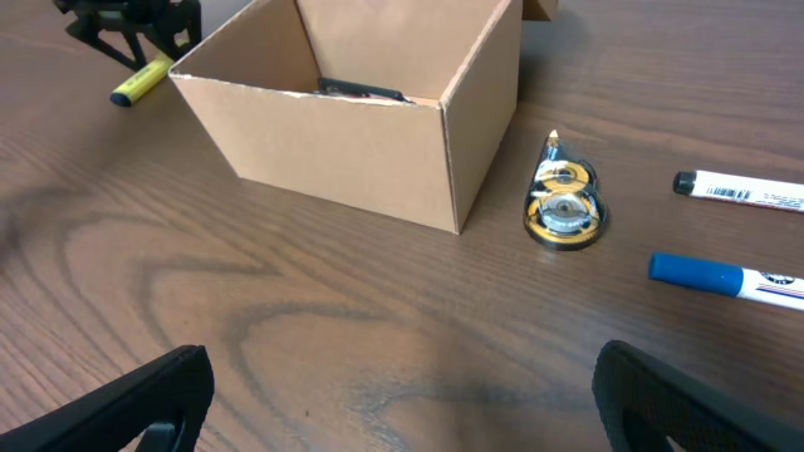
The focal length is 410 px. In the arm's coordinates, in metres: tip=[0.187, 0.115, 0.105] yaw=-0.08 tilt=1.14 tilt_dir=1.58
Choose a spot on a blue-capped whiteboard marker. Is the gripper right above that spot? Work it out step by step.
Blue-capped whiteboard marker: at (696, 274)
Going straight down, the gripper lands: below the image
Gap right in the image ≈ 0.133 m
Gap up in the image ≈ 0.080 m
Image right, in the arm's axes = (cos(yaw), sin(yaw)) = (cos(-0.08), sin(-0.08)) = (0.997, -0.080)
Image up, in the arm's axes = (-sin(yaw), cos(yaw)) = (0.080, 0.997)
Move = gap right × image right + gap up × image up = 0.133 × (0.997, -0.080) + 0.080 × (0.080, 0.997) = (0.139, 0.069) m
Target = tip + move = (0.187, 0.115) + (0.139, 0.069) = (0.326, 0.184) m
Distance to move = √(0.139² + 0.069²) = 0.155 m
Lined up (within 0.02 m)? 0.155 ≥ 0.02, so no
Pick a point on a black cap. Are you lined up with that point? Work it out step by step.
Black cap: at (685, 177)
Going straight down, the gripper lands: below the image
Gap right in the image ≈ 0.154 m
Gap up in the image ≈ 0.145 m
Image right, in the arm's axes = (cos(yaw), sin(yaw)) = (cos(-0.08), sin(-0.08)) = (0.997, -0.080)
Image up, in the arm's axes = (-sin(yaw), cos(yaw)) = (0.080, 0.997)
Move = gap right × image right + gap up × image up = 0.154 × (0.997, -0.080) + 0.145 × (0.080, 0.997) = (0.165, 0.132) m
Target = tip + move = (0.187, 0.115) + (0.165, 0.132) = (0.352, 0.247) m
Distance to move = √(0.165² + 0.132²) = 0.211 m
Lined up (within 0.02 m)? 0.211 ≥ 0.02, so no
